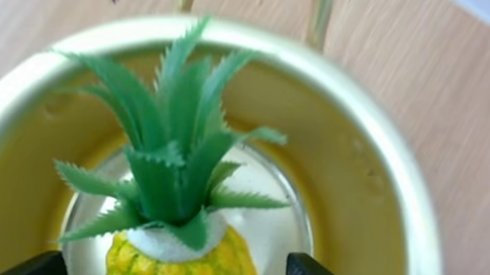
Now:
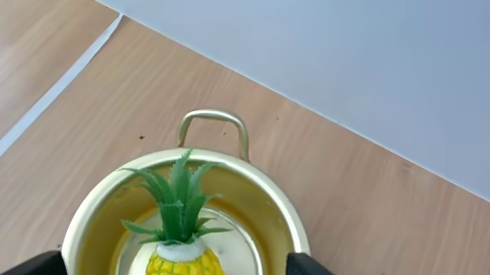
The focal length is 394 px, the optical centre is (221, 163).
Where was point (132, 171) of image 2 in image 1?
[76, 61]
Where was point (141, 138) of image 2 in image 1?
out of view
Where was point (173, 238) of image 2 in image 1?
[160, 217]
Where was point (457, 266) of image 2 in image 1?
out of view
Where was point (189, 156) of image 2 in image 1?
[202, 33]
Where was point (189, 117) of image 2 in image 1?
out of view
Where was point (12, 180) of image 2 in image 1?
out of view
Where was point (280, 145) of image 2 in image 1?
[356, 29]
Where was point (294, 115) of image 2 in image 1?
out of view
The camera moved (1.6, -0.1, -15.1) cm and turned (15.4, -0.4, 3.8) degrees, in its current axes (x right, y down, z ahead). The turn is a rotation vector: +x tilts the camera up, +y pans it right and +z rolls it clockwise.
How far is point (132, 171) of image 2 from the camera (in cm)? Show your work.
Match in image 1: (76, 61)
Lens distortion: small
With the camera's turn undone = (76, 61) rotated by (-15.4, 0.4, -3.8) degrees = (80, 178)
Disparity in x = 80 − 132 = -52 px
Pixels from centre = 80 − 221 = -141 px
Depth = (focal length × move right − pixels from centre × move ahead) / disparity = (394 × 1.6 − (-141) × (-15.1)) / (-52) = (630.4 − 2129.1) / (-52) = -1498.7 / (-52) = 28.8 cm
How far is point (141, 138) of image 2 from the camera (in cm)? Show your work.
Match in image 1: out of view, so can't triangulate
Estimated depth ≈ 37.8 cm
